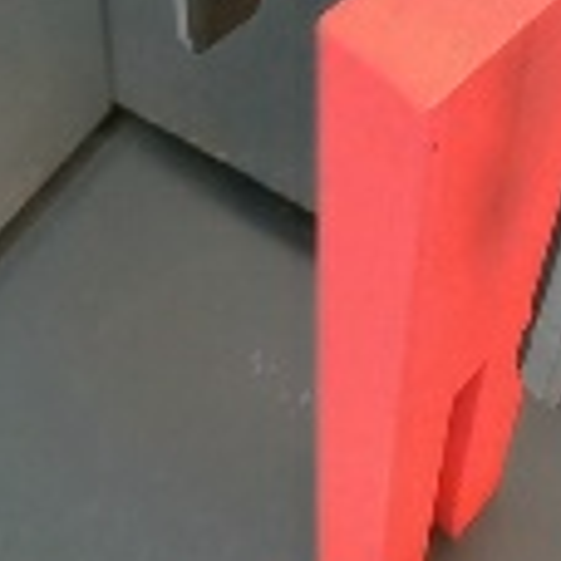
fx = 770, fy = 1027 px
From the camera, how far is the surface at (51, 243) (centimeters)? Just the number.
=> 31.6
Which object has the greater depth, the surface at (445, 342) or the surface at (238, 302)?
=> surface at (238, 302)
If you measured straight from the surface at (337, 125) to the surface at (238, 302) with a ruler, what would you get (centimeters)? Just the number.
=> 16.8
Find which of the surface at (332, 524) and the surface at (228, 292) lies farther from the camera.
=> surface at (228, 292)
